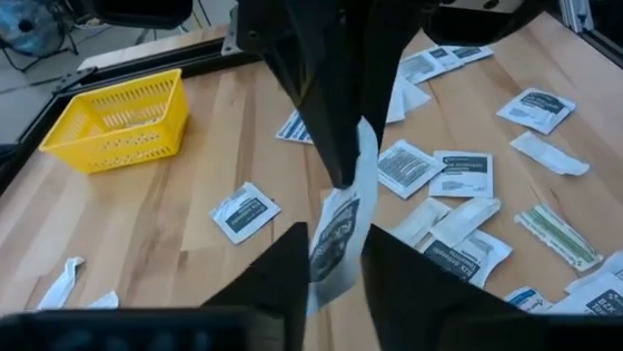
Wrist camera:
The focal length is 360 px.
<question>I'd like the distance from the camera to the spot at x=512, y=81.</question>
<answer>0.385 metres</answer>
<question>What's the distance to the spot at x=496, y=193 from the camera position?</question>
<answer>0.294 metres</answer>
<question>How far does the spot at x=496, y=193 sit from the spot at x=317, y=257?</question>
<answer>0.239 metres</answer>
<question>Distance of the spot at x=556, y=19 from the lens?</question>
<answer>0.448 metres</answer>
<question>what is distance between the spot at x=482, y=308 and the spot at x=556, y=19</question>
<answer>0.521 metres</answer>
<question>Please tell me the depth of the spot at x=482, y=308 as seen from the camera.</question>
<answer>0.060 metres</answer>
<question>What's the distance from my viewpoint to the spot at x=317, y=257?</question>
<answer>0.107 metres</answer>
